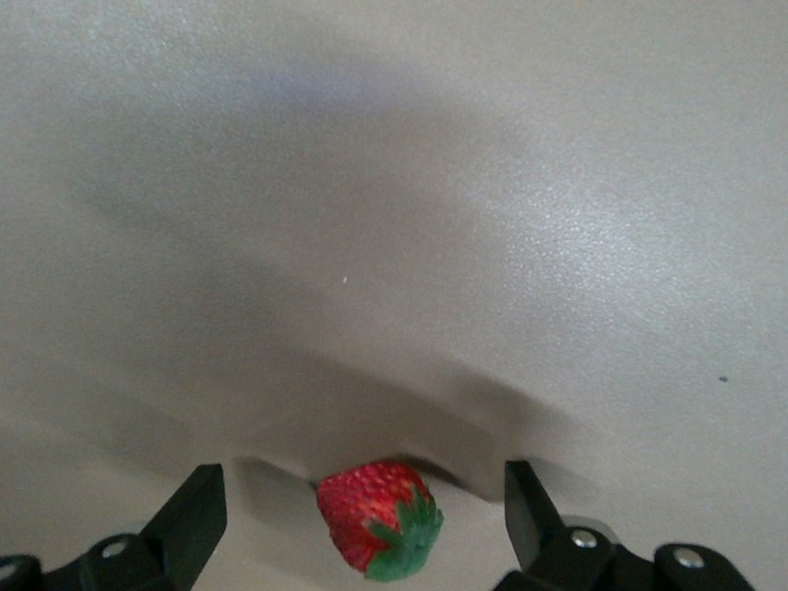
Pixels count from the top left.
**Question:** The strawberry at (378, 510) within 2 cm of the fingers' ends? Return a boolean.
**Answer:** false

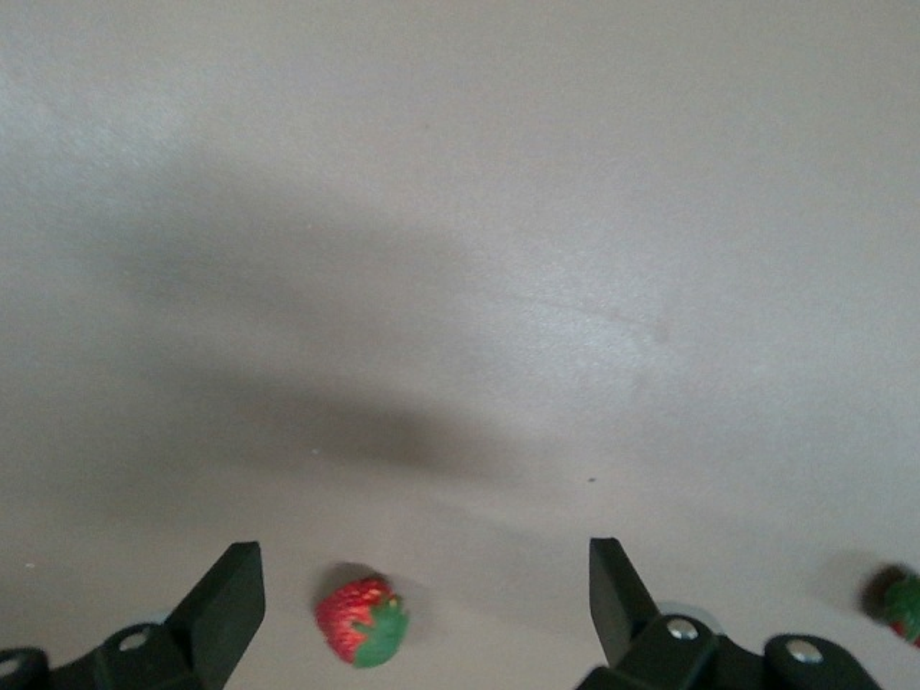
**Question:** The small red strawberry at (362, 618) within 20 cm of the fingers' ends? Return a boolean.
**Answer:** true

